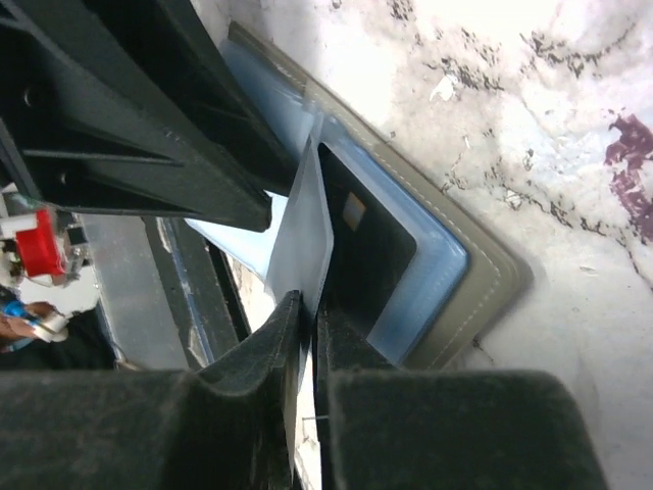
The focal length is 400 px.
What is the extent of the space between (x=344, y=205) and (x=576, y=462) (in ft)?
0.394

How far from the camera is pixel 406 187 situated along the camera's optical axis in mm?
123

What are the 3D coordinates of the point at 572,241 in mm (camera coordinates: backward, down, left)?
(-92, -2, -56)

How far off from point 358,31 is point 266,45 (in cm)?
5.2

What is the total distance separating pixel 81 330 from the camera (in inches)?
40.19

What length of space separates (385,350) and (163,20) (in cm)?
13.5

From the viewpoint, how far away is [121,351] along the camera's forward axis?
65.7 cm

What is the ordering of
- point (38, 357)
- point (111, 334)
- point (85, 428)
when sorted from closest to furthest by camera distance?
point (85, 428) < point (111, 334) < point (38, 357)

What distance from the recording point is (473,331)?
115mm

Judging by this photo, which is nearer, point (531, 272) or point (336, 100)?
point (531, 272)

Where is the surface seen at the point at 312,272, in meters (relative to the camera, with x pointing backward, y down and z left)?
(-0.144, 0.009, 0.006)

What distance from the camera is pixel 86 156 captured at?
12.7 centimetres

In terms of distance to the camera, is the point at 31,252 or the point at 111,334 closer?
the point at 111,334

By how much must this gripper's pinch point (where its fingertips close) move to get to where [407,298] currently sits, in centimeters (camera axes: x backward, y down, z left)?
(2.0, -0.3, -3.1)

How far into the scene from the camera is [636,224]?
8.1cm

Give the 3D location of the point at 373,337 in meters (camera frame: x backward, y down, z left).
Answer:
(-0.145, 0.032, -0.016)

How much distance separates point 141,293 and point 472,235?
42.7 centimetres

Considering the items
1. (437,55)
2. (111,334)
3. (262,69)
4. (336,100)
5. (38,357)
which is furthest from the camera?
(38,357)

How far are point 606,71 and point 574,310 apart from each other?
53mm

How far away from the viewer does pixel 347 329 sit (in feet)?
0.344

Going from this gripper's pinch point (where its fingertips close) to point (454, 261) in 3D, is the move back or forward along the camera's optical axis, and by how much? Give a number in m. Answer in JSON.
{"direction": "back", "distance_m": 0.036}

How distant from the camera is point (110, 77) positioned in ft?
0.355

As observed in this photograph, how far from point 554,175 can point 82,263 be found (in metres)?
0.973

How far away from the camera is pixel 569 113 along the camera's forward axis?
0.086 metres

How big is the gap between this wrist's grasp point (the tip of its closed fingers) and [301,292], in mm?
6

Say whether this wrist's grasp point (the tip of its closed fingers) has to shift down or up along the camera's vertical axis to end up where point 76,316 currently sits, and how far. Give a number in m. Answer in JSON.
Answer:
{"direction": "down", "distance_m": 0.162}
